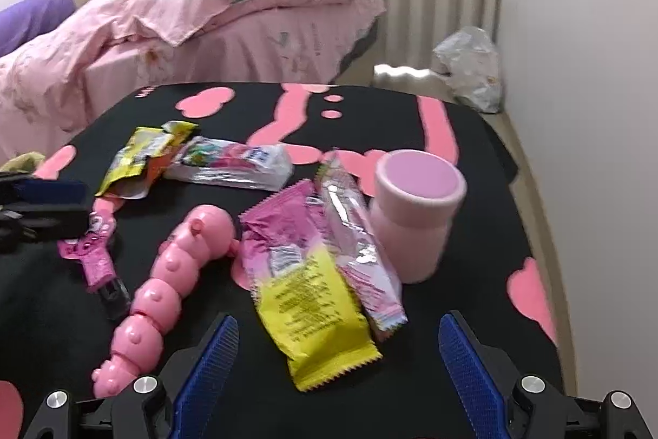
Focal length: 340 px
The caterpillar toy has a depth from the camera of 0.16 meters.
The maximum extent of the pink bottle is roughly 0.08 meters.
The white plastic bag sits 1.45 meters from the camera.
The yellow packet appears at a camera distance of 0.16 meters.
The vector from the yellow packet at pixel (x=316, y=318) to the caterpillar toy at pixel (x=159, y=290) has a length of 0.08 meters.
